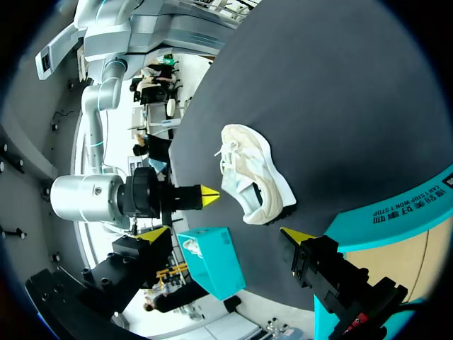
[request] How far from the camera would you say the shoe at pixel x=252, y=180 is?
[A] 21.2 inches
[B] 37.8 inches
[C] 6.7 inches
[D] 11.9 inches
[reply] D
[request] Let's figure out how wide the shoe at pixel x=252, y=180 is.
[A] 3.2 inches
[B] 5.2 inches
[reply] B
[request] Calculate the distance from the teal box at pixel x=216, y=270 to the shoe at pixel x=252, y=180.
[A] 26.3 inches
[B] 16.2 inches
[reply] B
